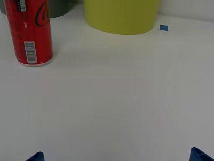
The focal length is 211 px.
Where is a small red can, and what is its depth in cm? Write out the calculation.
Pixel: (27, 22)
Edge pixels: (8, 23), (49, 18)
Apparent span = √((49 − 8)² + (23 − 18)²) = 41 px
Real span ≈ 5.0 cm
Depth = focal length × real span ÷ apparent span = 211 × 5.0 ÷ 41 = 25.7 cm
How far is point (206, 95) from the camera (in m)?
0.289
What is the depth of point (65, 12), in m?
0.501
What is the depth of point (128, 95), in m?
0.270
